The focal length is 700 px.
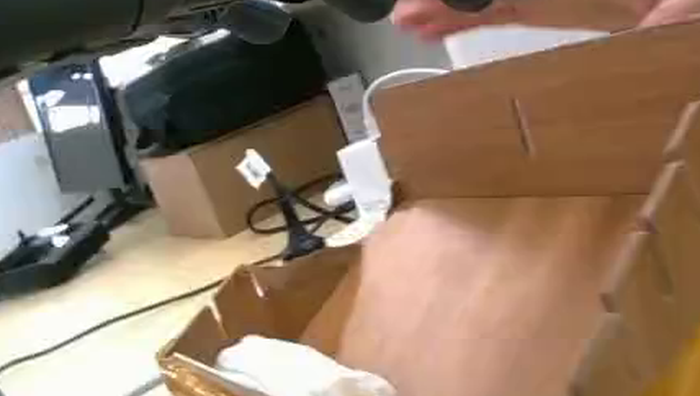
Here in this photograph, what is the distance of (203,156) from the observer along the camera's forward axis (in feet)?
3.013

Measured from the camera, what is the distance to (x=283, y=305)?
1.161ft

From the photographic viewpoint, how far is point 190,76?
2.988 feet

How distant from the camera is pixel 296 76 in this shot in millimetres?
983

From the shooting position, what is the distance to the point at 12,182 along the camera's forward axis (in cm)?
169.0

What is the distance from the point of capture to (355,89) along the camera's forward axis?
40.62 inches

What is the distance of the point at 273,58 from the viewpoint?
96.5cm

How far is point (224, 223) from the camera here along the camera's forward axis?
93.6cm
